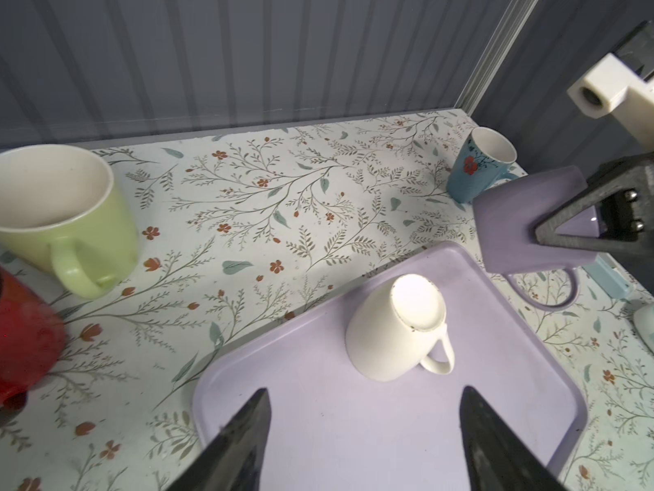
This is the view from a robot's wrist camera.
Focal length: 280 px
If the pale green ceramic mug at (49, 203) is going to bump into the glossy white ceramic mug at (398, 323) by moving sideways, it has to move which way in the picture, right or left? right
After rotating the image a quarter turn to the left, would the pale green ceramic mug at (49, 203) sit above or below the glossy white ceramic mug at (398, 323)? below
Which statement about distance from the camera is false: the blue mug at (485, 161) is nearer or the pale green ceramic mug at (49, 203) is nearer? the blue mug is nearer
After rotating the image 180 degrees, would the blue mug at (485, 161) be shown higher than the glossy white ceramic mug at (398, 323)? no
